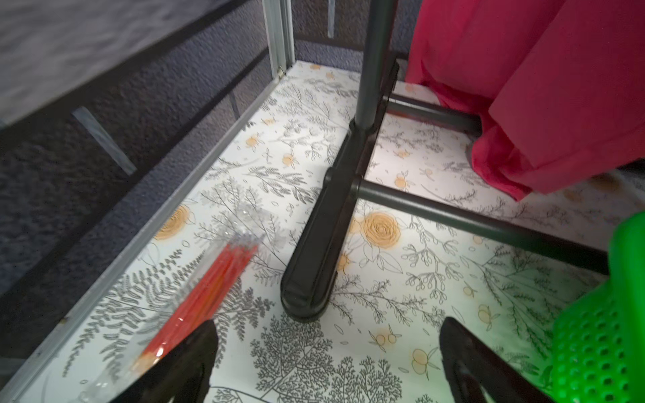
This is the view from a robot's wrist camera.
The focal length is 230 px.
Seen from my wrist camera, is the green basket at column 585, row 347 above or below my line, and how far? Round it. Move 5 cm down.
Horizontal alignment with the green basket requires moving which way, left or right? The green basket? right.
